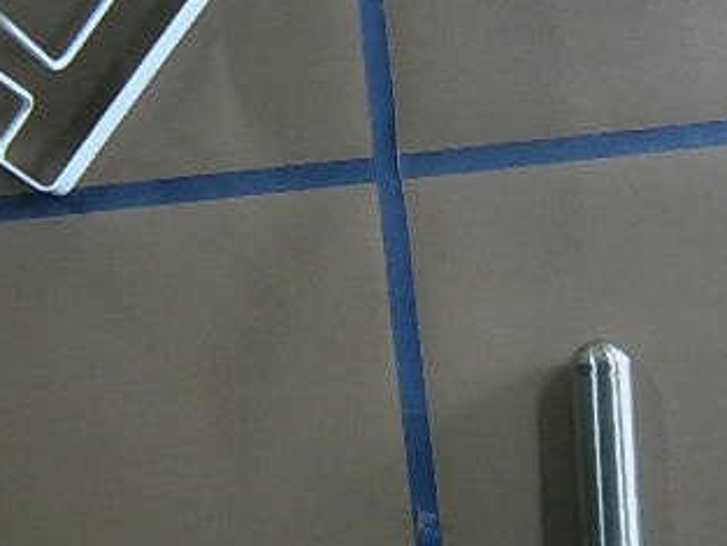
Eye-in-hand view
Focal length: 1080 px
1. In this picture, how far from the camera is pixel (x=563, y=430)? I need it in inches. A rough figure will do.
16 inches
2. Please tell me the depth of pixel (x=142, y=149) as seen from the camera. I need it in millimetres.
418 millimetres
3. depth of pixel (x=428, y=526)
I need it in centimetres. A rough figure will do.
40 centimetres
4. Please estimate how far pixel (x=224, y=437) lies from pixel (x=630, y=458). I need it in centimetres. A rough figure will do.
15 centimetres
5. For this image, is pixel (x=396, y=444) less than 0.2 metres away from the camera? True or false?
false
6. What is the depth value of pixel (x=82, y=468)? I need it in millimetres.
410 millimetres
